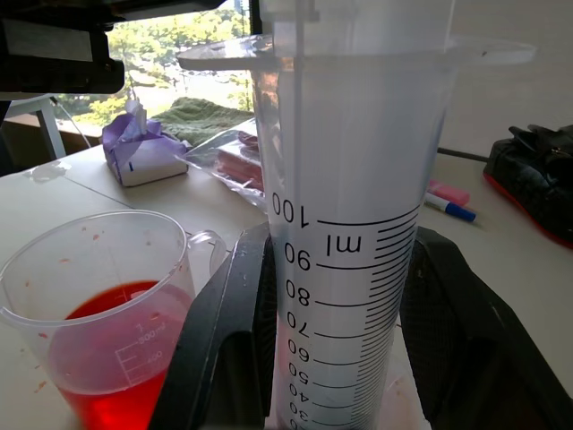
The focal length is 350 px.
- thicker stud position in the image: not in view
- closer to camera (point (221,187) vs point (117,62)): point (117,62)
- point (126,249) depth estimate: 223mm
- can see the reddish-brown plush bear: 0
